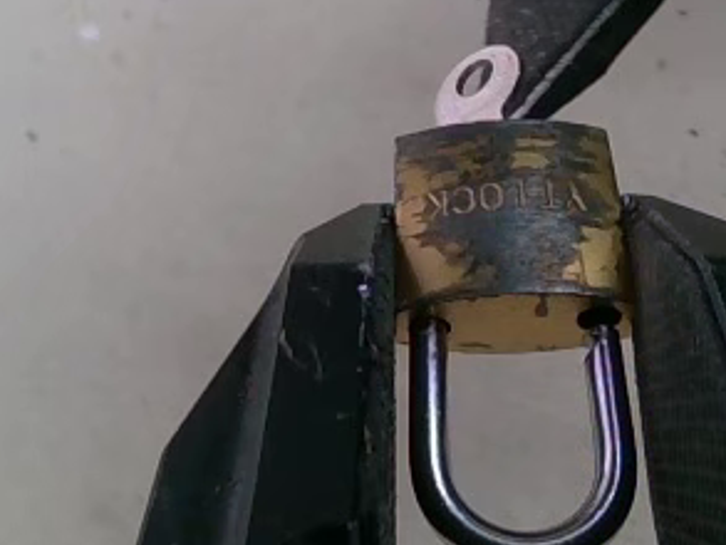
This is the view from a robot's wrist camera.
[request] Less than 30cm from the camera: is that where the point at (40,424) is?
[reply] yes
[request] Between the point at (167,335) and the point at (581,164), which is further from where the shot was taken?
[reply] the point at (167,335)
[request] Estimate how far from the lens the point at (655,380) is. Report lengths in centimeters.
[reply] 8.7cm
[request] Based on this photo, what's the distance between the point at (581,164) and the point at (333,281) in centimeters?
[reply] 3.4cm
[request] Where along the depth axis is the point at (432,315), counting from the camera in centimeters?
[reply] 9.9cm
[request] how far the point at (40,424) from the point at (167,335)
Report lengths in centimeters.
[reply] 2.7cm
